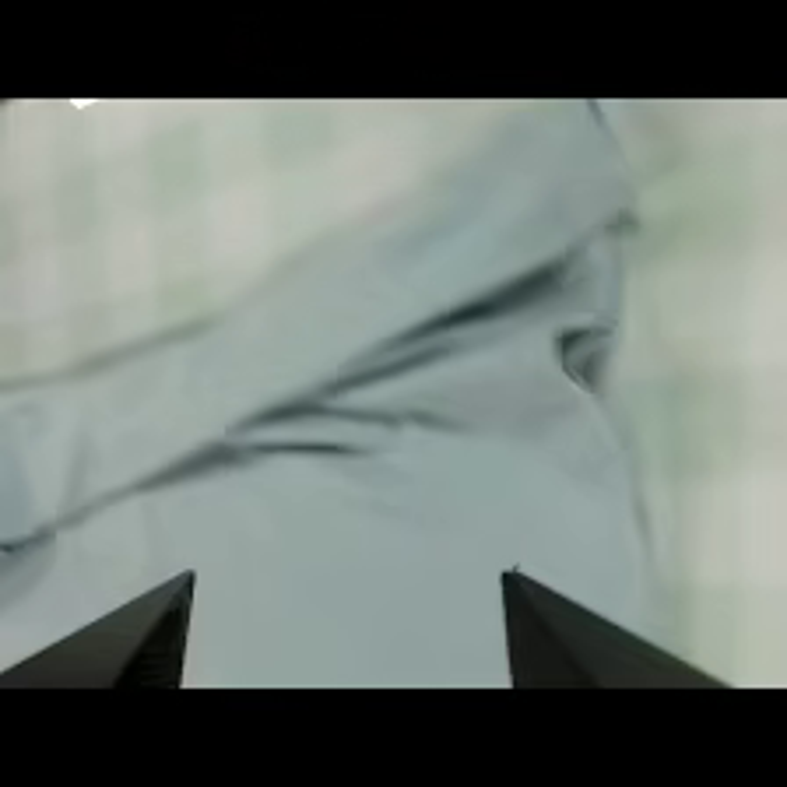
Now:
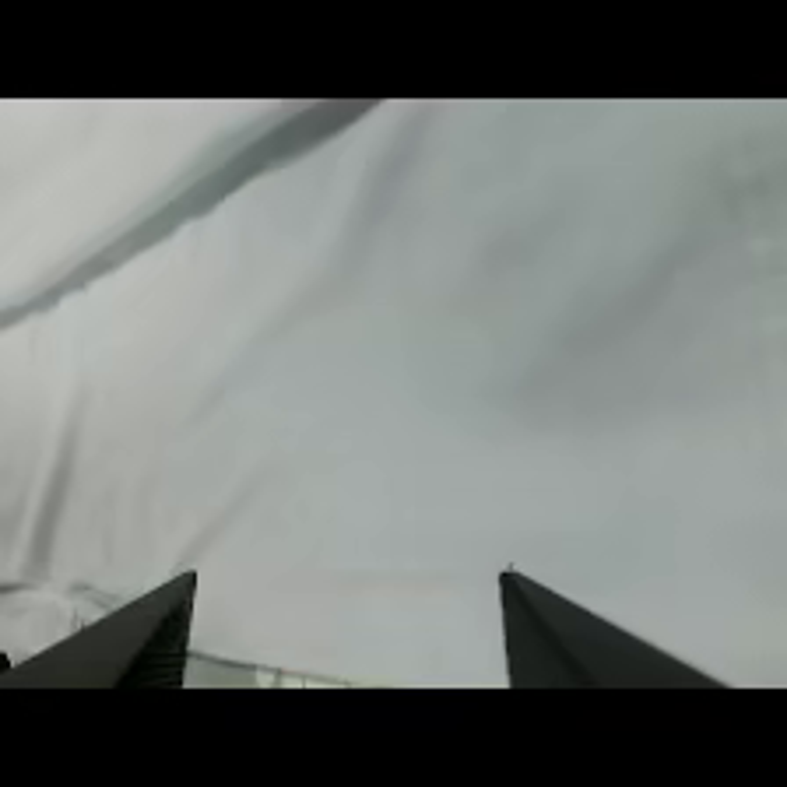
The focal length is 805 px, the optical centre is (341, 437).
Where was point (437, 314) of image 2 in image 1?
out of view
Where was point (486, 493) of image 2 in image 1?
out of view
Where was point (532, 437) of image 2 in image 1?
out of view
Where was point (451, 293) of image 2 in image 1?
out of view
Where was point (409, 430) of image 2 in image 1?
out of view
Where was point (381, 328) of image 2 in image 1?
out of view
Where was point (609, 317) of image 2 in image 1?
out of view
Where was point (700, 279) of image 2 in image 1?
out of view
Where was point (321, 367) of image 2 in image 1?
out of view
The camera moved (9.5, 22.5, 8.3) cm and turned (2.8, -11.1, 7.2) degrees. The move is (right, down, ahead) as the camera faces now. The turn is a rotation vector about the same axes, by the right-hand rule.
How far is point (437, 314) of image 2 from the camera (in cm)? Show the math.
Same point in image 1: out of view, so can't triangulate
Estimated depth ≈ 27.0 cm
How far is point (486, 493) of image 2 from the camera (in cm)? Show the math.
Same point in image 1: out of view, so can't triangulate
Estimated depth ≈ 27.3 cm
